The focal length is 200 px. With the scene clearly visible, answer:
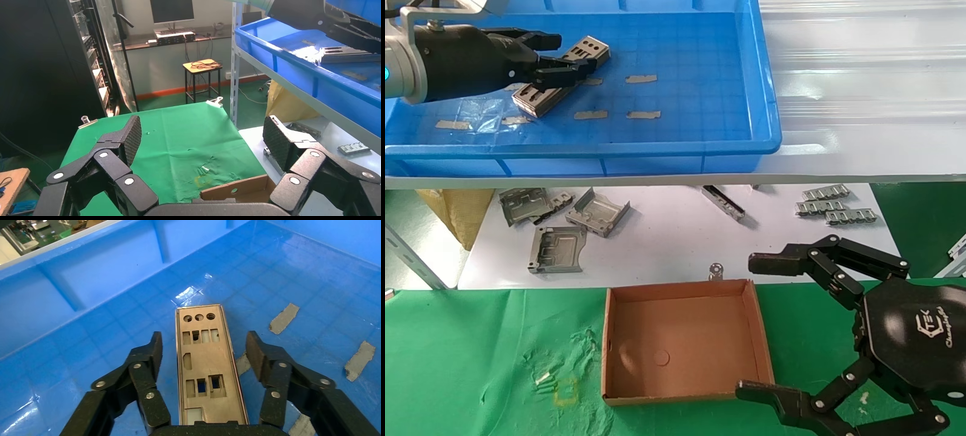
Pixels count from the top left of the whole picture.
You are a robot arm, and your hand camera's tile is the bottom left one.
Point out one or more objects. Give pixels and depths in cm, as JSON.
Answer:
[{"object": "top plate", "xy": [204, 364], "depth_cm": 16.8}]

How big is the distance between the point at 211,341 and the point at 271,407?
103mm

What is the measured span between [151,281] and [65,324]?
0.373ft

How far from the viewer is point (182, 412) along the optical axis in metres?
0.146

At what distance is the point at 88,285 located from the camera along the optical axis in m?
0.216

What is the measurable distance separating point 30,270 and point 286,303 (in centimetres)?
26.0

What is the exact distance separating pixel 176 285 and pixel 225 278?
65 mm

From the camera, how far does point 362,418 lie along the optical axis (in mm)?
77

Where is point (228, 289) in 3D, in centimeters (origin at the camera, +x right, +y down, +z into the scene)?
(4.6, -5.1, 24.3)

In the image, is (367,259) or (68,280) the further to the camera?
(367,259)

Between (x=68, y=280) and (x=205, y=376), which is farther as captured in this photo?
(x=68, y=280)

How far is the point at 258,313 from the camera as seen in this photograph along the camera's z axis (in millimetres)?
218

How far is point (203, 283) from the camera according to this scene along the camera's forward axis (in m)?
0.251

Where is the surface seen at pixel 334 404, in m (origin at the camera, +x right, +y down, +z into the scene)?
(0.062, 0.032, 0.083)

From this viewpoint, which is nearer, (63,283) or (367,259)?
(63,283)

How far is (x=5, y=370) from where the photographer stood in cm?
19.3

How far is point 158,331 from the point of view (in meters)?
0.161

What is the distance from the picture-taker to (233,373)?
0.527 feet
